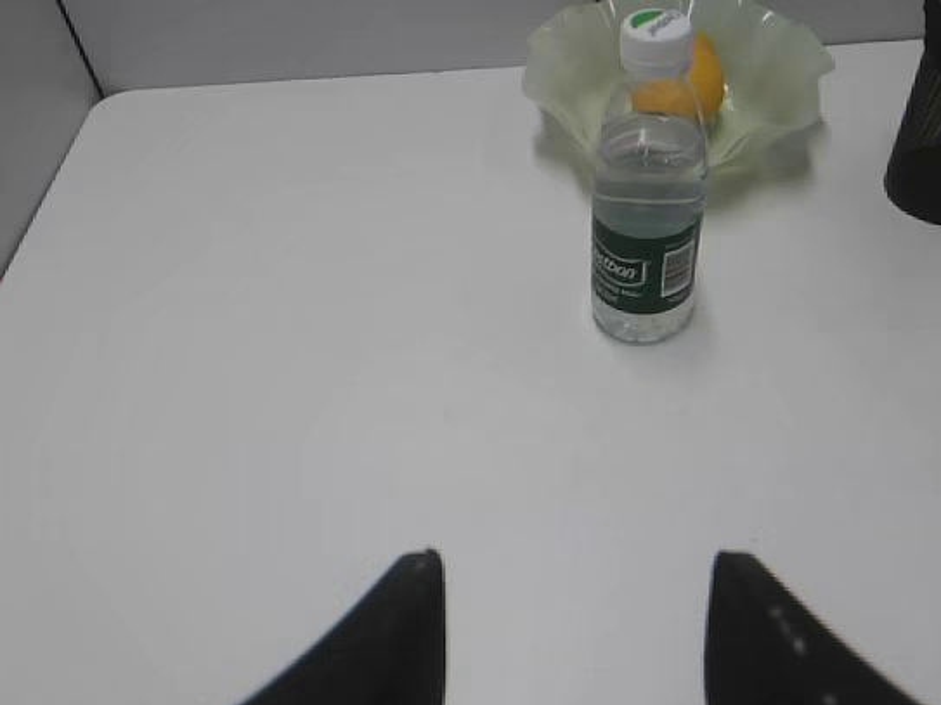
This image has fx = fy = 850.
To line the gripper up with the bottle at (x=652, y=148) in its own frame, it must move 37 mm up.
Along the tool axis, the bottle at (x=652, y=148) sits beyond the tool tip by 315 mm.
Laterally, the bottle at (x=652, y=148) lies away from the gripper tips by 41 mm to the right.
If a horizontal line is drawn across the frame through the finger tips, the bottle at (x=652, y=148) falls above it.
